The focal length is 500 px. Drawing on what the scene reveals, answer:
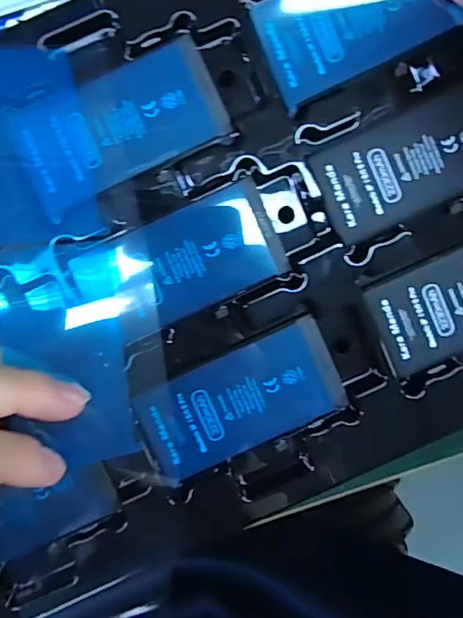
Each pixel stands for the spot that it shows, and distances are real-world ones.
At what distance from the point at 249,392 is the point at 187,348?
3.2 cm

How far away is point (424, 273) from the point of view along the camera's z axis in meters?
0.230

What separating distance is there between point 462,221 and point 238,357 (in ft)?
0.367

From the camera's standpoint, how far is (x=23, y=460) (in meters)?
0.150

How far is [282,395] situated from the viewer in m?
0.226

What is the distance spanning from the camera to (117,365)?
0.210 meters

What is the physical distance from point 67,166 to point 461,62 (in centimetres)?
17.1

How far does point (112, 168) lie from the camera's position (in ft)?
0.653

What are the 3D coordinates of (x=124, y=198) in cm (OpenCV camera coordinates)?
(-4.6, -4.7, 20.3)

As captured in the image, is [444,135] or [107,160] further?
[444,135]

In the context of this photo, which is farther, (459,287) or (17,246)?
(459,287)

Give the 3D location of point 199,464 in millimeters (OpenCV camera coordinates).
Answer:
(-16, 65, 224)

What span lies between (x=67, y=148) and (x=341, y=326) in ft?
0.464

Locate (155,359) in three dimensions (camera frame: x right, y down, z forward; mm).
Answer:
(-34, 20, 215)

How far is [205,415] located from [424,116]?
0.517 feet

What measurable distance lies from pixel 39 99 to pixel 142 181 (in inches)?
2.09

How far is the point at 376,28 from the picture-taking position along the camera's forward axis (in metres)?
0.208

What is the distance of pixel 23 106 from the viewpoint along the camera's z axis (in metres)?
0.187

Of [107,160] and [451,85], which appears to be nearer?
[107,160]

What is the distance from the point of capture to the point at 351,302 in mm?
218

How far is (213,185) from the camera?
20.9cm
